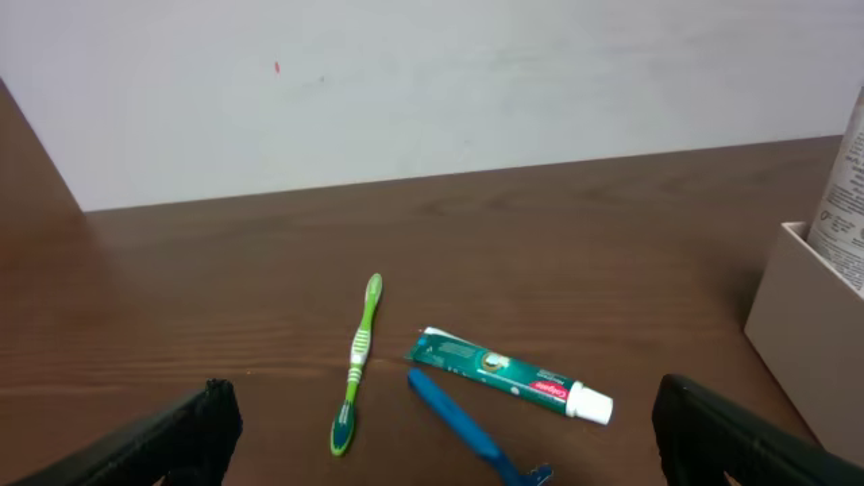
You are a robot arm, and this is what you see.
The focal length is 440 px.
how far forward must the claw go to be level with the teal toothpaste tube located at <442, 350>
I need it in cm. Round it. In the gripper's forward direction, the gap from the tips to the teal toothpaste tube located at <442, 350> measures 18 cm.
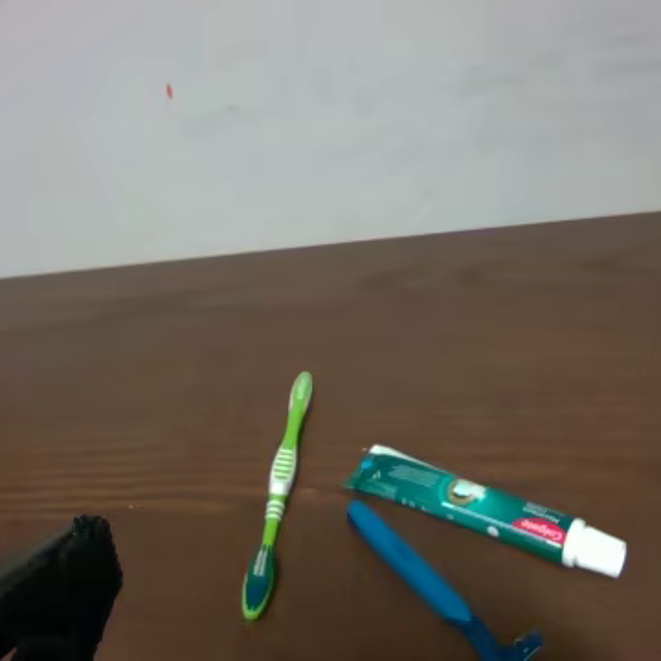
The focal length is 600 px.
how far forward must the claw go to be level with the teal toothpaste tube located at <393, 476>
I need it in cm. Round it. In the gripper's forward direction, the gap from the tips to the teal toothpaste tube located at <393, 476> measures 18 cm.
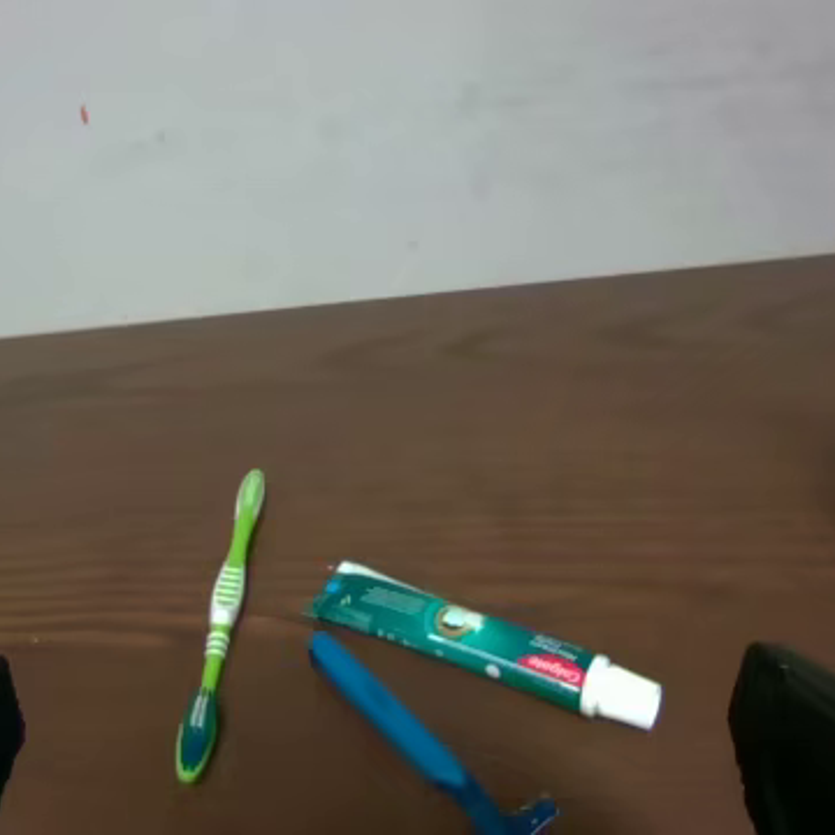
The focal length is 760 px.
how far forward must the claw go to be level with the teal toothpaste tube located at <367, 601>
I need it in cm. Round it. In the gripper's forward direction, the gap from the tips to the teal toothpaste tube located at <367, 601> measures 18 cm.
